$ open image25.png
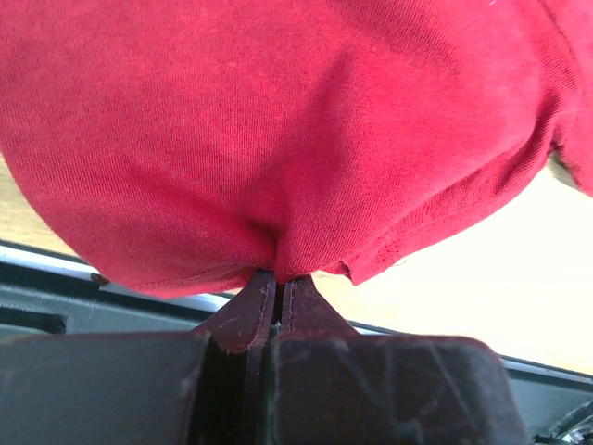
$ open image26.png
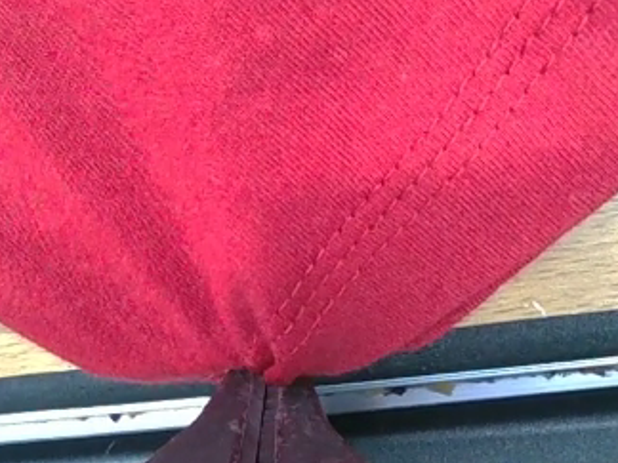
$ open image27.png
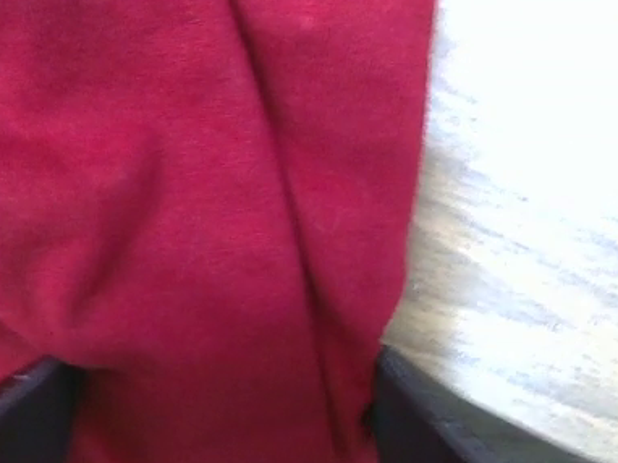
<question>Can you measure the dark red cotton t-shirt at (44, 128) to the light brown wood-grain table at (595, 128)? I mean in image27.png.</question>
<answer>About 110 mm, straight-line.</answer>
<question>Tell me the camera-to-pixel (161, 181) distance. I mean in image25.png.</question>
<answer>Its depth is about 113 mm.</answer>
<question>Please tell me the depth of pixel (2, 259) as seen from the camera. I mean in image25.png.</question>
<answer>Its depth is about 128 mm.</answer>
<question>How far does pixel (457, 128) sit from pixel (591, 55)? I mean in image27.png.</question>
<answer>Close to 28 mm.</answer>
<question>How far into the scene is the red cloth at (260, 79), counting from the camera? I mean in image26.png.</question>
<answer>That's 108 mm.</answer>
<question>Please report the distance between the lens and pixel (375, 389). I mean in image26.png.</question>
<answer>About 138 mm.</answer>
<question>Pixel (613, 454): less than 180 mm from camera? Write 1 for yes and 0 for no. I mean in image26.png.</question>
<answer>1</answer>
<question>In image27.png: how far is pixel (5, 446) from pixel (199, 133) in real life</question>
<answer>About 67 mm, straight-line.</answer>
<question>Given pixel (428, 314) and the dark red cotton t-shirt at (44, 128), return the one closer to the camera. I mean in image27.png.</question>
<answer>Pretty sure it's the dark red cotton t-shirt at (44, 128).</answer>
